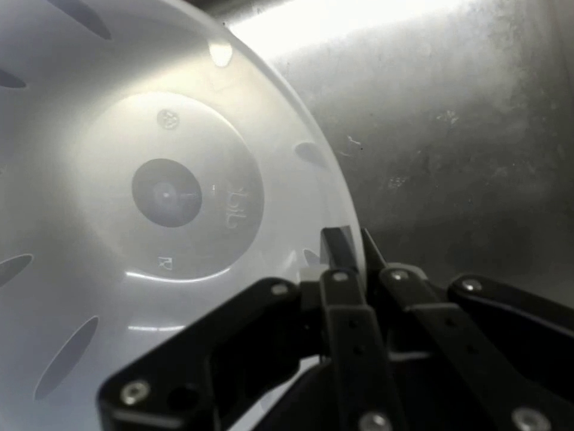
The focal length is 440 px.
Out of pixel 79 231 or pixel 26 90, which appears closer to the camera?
pixel 26 90

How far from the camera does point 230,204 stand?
0.759 ft

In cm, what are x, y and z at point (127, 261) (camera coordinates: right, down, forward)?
(-9.1, 2.6, 24.4)

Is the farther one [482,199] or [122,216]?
[482,199]

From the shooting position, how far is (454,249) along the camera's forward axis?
0.934 ft

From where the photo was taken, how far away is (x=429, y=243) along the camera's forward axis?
28.9 cm

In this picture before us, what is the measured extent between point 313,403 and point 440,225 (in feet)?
0.73

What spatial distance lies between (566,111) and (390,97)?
9.5 centimetres

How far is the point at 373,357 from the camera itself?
0.09 metres

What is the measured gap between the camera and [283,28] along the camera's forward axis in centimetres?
28.4

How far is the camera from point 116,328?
22.9 cm

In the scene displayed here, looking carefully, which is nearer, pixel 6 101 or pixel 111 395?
pixel 111 395

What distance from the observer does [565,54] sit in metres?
0.24

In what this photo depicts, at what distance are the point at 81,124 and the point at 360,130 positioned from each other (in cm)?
16.7

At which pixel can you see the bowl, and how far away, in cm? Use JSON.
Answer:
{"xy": [119, 206], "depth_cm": 23.6}

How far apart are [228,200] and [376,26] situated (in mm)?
143

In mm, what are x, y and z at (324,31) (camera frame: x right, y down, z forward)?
(24, -117, 278)

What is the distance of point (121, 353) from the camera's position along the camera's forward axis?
0.731 ft
